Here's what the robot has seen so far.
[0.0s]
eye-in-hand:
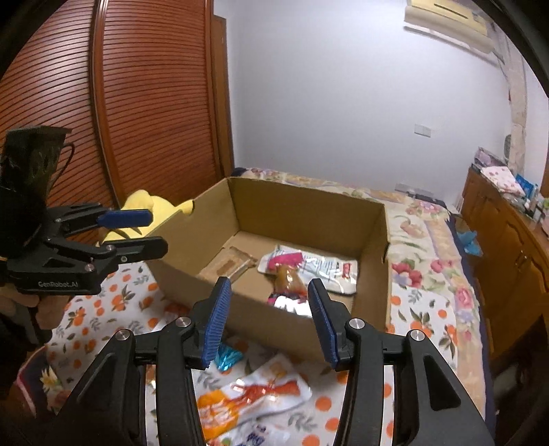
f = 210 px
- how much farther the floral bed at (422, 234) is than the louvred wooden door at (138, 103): 20.8 cm
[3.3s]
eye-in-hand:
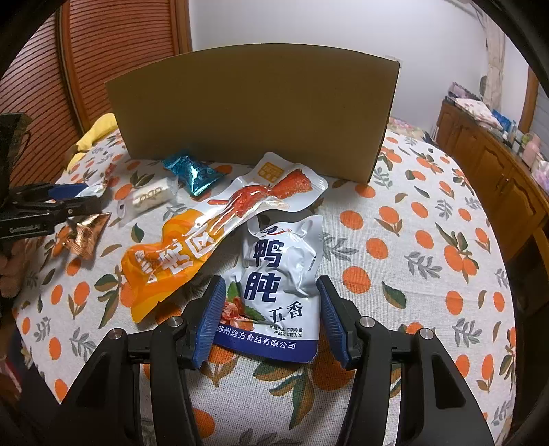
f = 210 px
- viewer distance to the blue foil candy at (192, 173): 18.6 cm
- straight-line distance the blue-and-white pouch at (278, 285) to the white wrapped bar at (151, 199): 13.8 cm
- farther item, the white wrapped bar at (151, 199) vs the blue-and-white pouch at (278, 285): the white wrapped bar
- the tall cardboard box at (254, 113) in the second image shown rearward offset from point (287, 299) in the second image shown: 5.8 cm
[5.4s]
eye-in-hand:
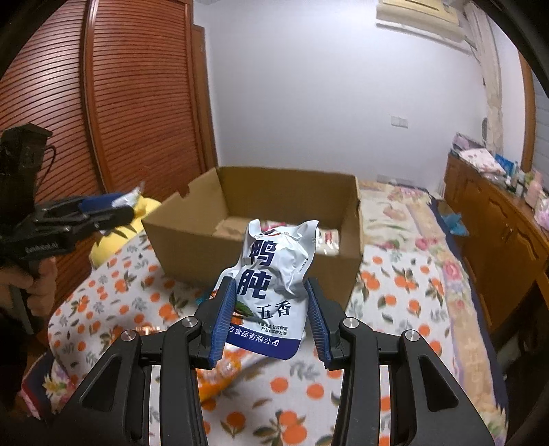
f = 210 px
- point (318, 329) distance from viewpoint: 8.0 cm
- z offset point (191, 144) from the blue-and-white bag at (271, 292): 106.5 cm
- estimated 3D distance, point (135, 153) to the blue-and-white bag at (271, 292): 101.1 cm
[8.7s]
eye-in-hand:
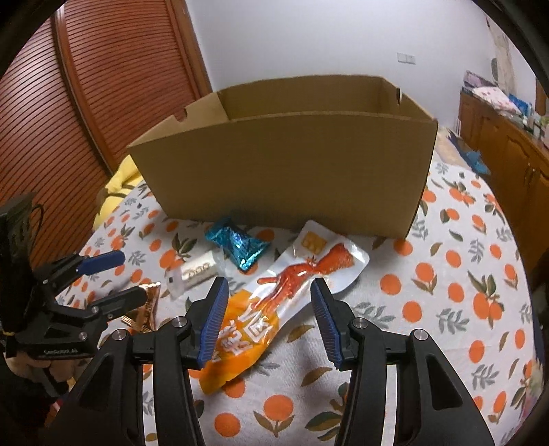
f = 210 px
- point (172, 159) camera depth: 18.8 cm
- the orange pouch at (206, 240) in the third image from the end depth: 13.2 cm
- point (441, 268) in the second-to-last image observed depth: 62.5 cm
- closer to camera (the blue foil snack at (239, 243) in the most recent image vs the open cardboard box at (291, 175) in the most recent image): the open cardboard box
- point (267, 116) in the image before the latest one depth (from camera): 192.2 cm
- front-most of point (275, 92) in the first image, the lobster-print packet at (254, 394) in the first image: the lobster-print packet at (254, 394) in the first image
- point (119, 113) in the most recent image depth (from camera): 62.3 cm
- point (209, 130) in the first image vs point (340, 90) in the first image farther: point (340, 90) in the first image
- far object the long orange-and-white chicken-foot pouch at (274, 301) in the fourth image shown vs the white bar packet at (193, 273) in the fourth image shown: the white bar packet
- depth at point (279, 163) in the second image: 18.1 cm
